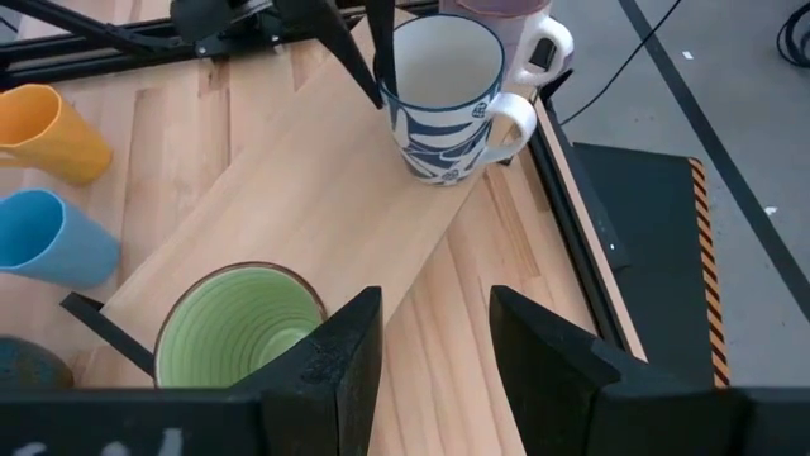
the white blue-patterned mug at pixel (460, 114) target offset from fingertips (cm; positive means right and down and forward) = 2.7, -3.3, 17.2
the green mug at pixel (248, 310) left/right of gripper = left
the green mug at pixel (248, 310) distance from viewpoint (cm) = 24.8
